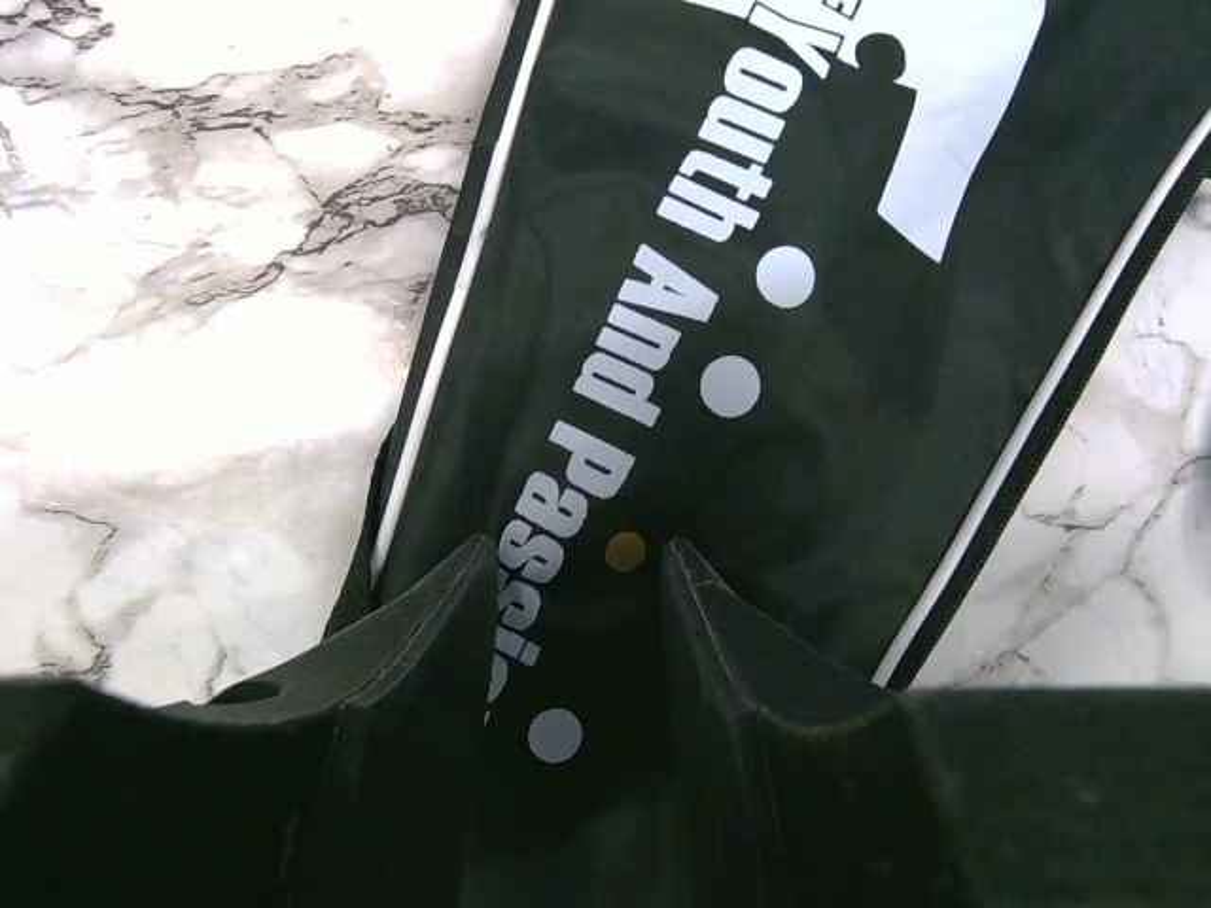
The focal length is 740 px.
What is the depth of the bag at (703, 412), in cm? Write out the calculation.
True size ≈ 14.2 cm
Endpoints: (425, 328), (1014, 506)
Size in the image = √((1014 - 425)² + (506 - 328)²) = 615 px
Depth = focal length · true size / size in the image = 740 · 14.2 / 615 = 17.1 cm
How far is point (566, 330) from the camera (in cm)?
15.2
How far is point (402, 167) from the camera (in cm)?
16.3
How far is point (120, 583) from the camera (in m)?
0.158
